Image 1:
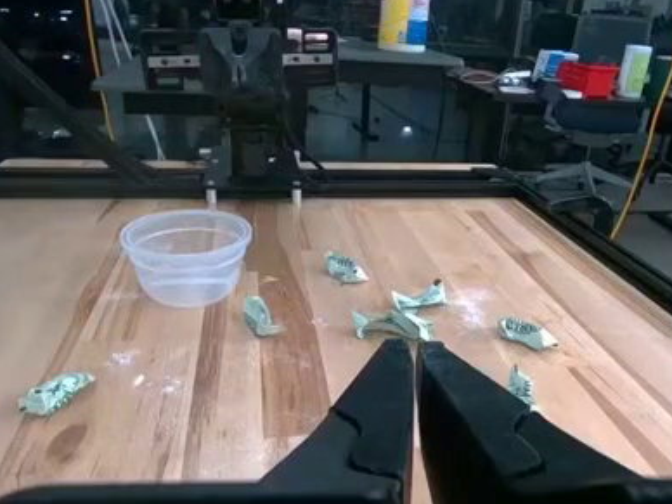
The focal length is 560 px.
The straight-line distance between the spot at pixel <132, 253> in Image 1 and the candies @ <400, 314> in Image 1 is 22 centimeters.
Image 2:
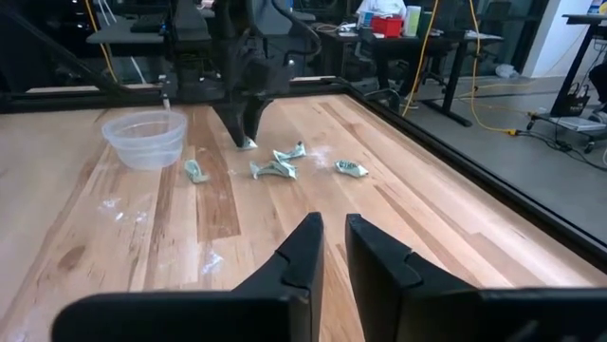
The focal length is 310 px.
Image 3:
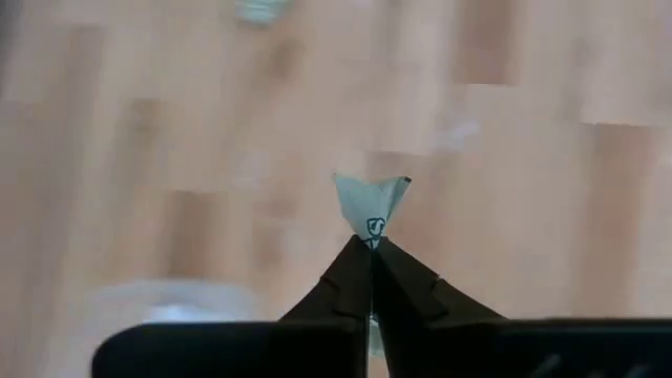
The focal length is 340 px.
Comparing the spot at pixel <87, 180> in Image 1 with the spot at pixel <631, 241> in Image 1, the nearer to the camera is the spot at pixel <87, 180> in Image 1.
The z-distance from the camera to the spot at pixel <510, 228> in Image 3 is 20 centimeters.
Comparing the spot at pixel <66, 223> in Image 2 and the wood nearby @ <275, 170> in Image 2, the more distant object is the wood nearby @ <275, 170> in Image 2.
